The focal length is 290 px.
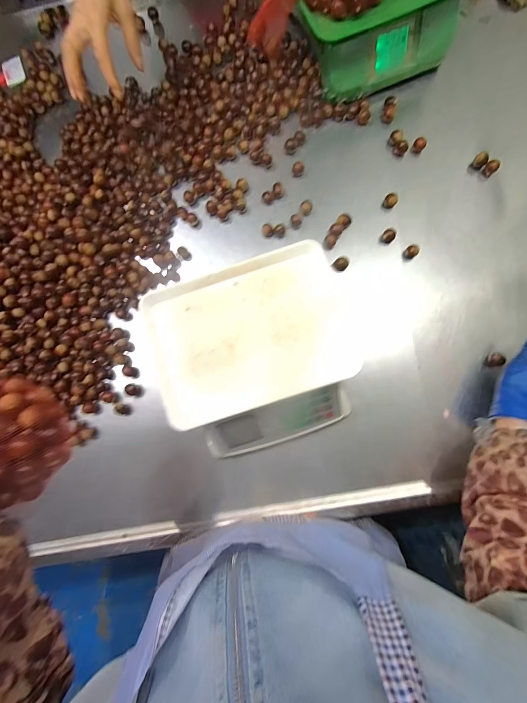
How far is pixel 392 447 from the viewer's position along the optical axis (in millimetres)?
501

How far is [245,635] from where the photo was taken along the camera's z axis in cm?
19.9

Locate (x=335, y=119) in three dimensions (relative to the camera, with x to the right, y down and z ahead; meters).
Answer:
(0.138, -0.441, 0.553)

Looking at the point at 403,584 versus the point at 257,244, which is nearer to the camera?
the point at 403,584

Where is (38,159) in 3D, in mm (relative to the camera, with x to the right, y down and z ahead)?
(-443, -377, 570)

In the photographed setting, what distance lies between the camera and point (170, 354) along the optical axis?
0.420 metres

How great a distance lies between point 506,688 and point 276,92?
78.2cm

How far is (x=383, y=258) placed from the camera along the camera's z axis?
518 millimetres

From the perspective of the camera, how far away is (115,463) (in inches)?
19.92

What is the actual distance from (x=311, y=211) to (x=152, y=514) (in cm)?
62.3

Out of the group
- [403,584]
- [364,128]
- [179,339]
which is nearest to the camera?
[403,584]

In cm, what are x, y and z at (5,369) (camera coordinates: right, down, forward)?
(-42.4, 3.0, 47.8)

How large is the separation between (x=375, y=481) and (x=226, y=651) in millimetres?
388

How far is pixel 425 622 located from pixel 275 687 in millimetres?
106

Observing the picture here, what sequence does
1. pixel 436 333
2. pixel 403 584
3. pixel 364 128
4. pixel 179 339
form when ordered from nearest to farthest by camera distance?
pixel 403 584
pixel 179 339
pixel 436 333
pixel 364 128

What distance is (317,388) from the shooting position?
0.413 meters

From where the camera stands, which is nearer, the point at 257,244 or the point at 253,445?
the point at 253,445

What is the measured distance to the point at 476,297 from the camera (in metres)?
0.494

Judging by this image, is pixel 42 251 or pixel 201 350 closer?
pixel 201 350

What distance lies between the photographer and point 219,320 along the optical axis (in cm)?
43.4

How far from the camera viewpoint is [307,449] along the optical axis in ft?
1.668

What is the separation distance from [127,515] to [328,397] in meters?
0.408

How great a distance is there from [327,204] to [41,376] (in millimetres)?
577
